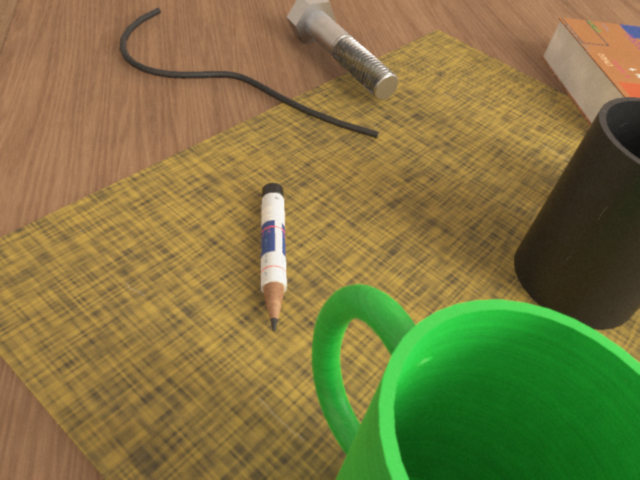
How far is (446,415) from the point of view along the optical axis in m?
0.17

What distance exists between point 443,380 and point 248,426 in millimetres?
91

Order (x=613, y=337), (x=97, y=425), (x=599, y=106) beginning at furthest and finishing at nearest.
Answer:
(x=599, y=106), (x=613, y=337), (x=97, y=425)

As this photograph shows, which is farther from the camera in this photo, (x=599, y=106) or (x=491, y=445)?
(x=599, y=106)

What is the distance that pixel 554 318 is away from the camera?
0.448ft

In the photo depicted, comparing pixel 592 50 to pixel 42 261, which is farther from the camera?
pixel 592 50

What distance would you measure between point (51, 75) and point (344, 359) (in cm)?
26.4

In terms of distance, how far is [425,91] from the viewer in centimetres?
41.4

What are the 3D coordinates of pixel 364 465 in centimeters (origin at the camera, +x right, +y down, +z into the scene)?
(0.9, 4.8, 11.9)

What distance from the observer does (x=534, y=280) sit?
283 millimetres

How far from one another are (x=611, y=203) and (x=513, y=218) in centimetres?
9.5

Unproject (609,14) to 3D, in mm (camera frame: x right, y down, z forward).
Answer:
(298, -232, 582)

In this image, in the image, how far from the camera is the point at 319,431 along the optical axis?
22.0cm

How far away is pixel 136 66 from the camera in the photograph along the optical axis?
1.222ft

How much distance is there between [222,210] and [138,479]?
140 mm

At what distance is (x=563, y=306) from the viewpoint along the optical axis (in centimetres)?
27.5

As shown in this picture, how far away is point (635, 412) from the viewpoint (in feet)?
0.43
